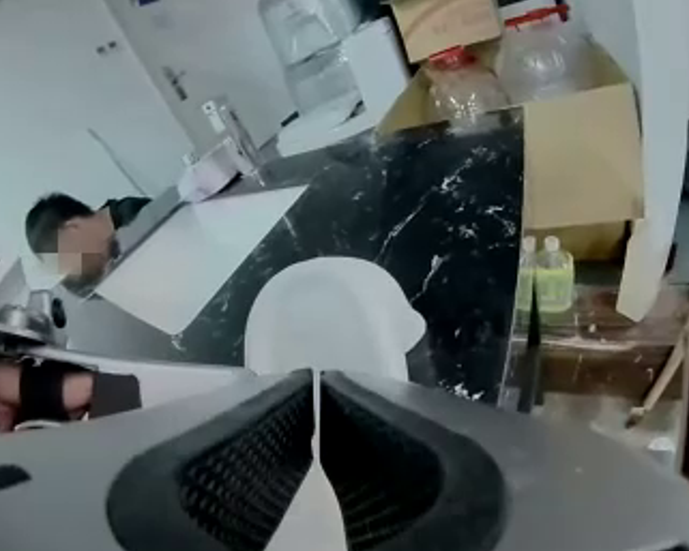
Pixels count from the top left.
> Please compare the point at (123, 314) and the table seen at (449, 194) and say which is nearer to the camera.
The table seen at (449, 194).
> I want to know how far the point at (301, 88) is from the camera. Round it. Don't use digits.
One hundred fifty centimetres.
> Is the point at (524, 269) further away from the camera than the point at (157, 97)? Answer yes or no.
No.
